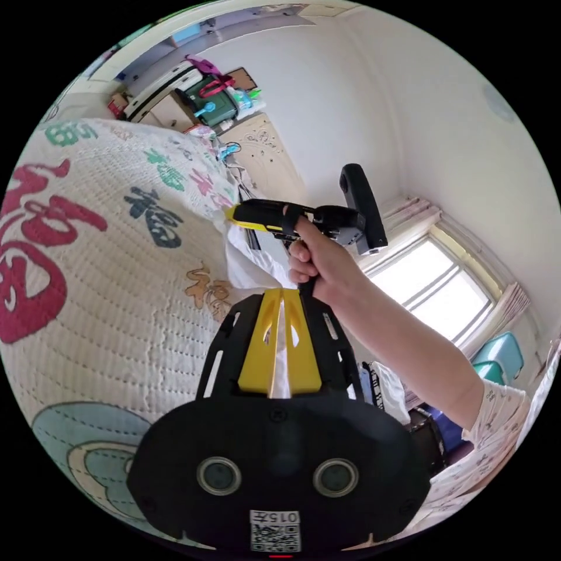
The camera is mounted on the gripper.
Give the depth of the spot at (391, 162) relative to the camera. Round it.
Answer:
The distance between the lens and the spot at (391, 162) is 97 inches.
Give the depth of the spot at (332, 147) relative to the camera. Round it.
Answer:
The distance between the lens and the spot at (332, 147) is 85 inches.
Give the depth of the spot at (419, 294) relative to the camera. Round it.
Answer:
The distance between the lens and the spot at (419, 294) is 91 inches.
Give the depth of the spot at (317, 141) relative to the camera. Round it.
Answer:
The distance between the lens and the spot at (317, 141) is 81 inches.
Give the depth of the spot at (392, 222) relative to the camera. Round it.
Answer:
The distance between the lens and the spot at (392, 222) is 108 inches.
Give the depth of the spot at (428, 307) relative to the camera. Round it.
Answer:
The distance between the lens and the spot at (428, 307) is 85 inches.
